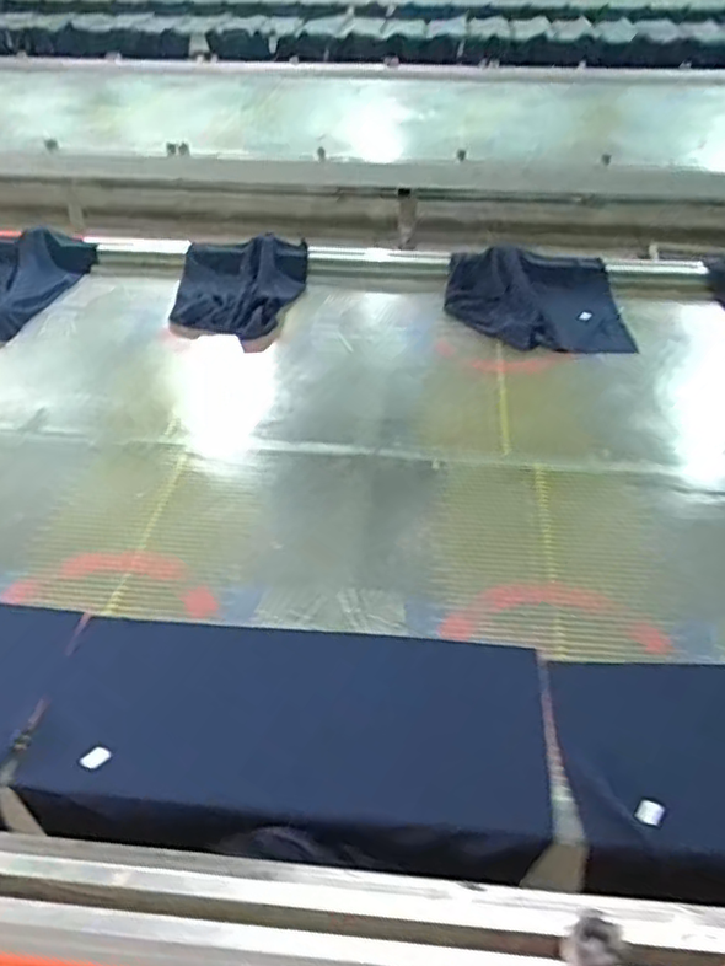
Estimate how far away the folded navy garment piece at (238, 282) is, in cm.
146.7
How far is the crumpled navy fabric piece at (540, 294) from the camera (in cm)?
141.4
